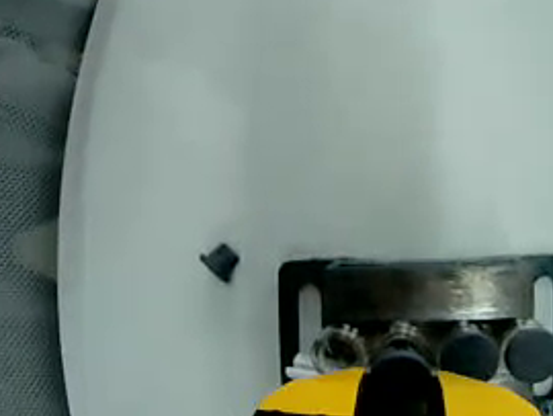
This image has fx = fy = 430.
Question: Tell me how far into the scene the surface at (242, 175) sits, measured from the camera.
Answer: 22.5cm

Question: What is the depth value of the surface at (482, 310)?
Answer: 14.1cm

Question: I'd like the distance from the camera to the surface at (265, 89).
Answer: 22.7cm

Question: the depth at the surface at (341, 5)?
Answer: 22.0cm

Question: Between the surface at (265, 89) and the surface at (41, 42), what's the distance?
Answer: 18.7cm

